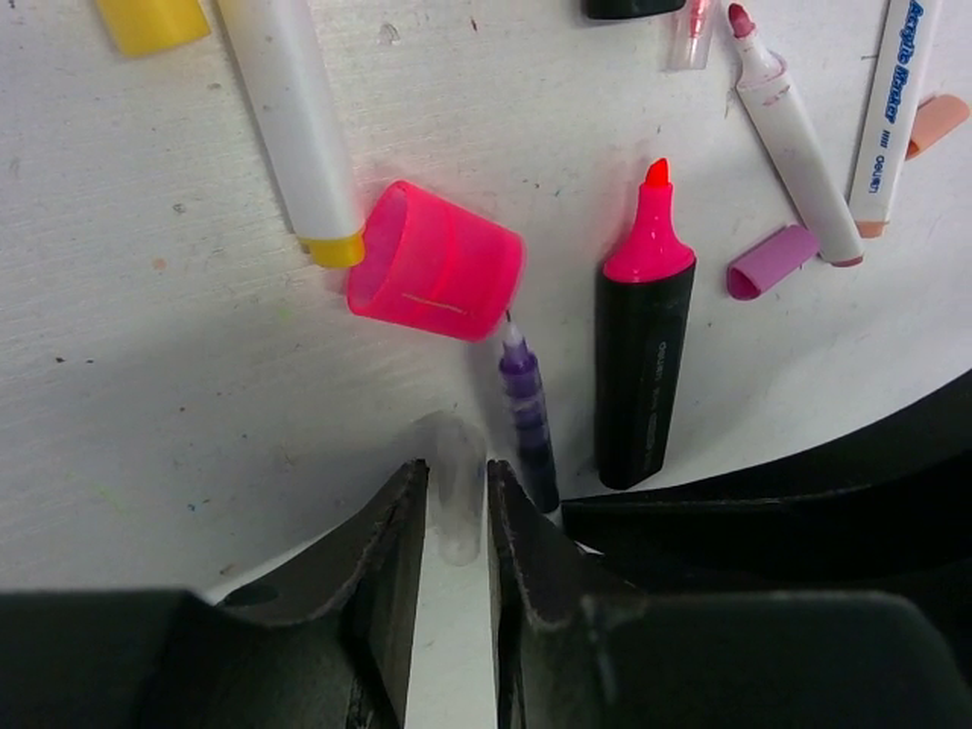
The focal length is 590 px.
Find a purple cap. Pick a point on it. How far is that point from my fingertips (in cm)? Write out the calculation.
Where the fingertips would meet: pixel (462, 467), depth ≈ 14.8 cm
Purple cap: pixel (792, 246), depth ≈ 18.6 cm
Ahead = object depth - fingertip depth = 18.6 - 14.8 = 3.8 cm
Right of the fingertips ≈ 10.2 cm
Down from the fingertips ≈ -6.3 cm
Total distance = sqrt(ahead^2 + right^2 + down^2) = sqrt(3.8^2 + 10.2^2 + (-6.3)^2) = 12.6 cm
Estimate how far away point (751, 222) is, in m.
0.182
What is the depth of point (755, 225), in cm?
18.4
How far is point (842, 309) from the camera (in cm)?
23.7
